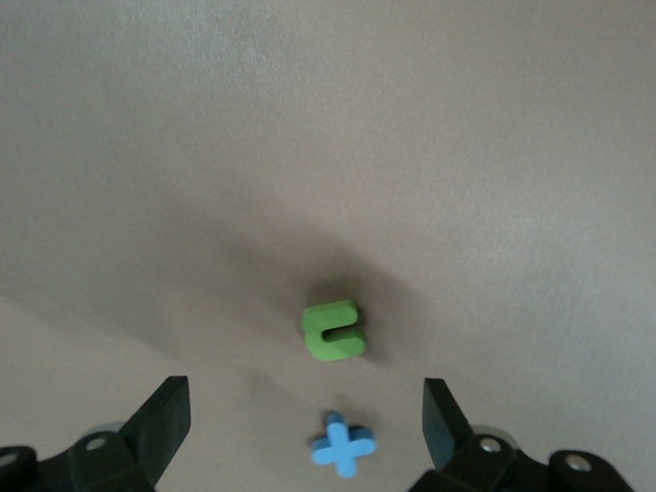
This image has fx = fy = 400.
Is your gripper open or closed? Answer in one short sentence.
The gripper is open.
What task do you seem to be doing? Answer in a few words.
Picking up small coloured pieces
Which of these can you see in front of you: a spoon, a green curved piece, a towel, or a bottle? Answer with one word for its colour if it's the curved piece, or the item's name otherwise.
Green
From where this photo was taken, how far away is the spot at pixel 444,119? No need to be exact. Spell it out.
fifteen centimetres
What distance separates the spot at pixel 472,48 from the camera? No need to be exact. Spell it out.
fifteen centimetres
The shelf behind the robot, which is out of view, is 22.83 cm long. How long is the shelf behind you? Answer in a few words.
22.83 cm long
Is the green letter at 317,336 more than 30 centimetres from where the picture was taken?
no
Estimate the distance between the camera and the blue cross-shaped letter at 343,446. No need to be exact. Spell it out.
eighteen centimetres
